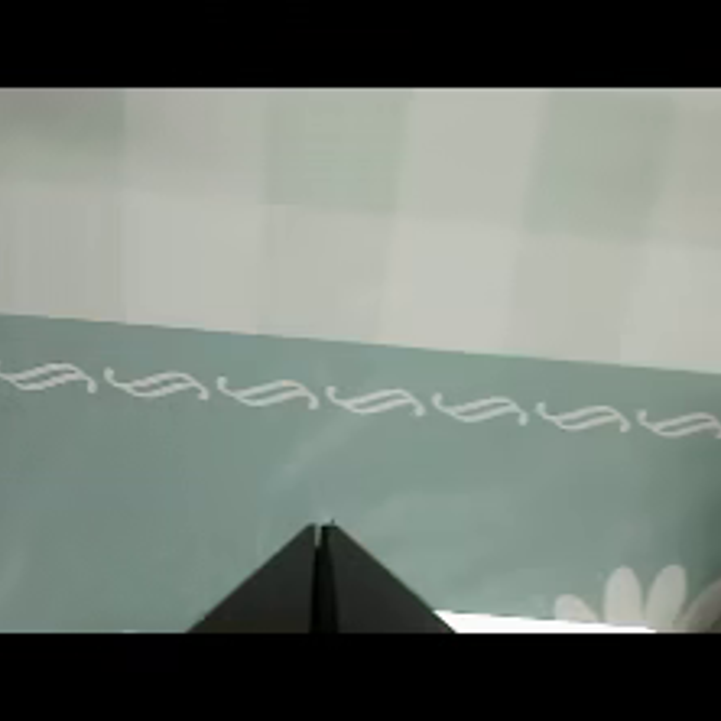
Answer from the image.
Question: What distance is point (x=147, y=173) from the camera at? Report lengths in cm. A rough figure will do. Don't use digits.
Answer: twenty-three centimetres

Question: How far does the camera sit from point (x=446, y=556)? Report lengths in cm. A rough figure will do. Don't use digits.
Answer: twenty-eight centimetres

Question: does point (x=297, y=264) sit further than 60 centimetres away from the lens
Yes or no?
Answer: no

Question: How much distance separates the camera from point (x=482, y=212)? Report lengths in cm. A rough figure will do. Don't use digits.
Answer: twenty-four centimetres

Question: Between point (x=154, y=293) and point (x=634, y=134), how far is it? Report lengths in cm. A rough figure will do. Don't use digits.
Answer: sixteen centimetres

Question: From this vantage point, how far off is point (x=634, y=134)? Report lengths in cm. A rough figure will do. Don't use digits.
Answer: twenty-four centimetres

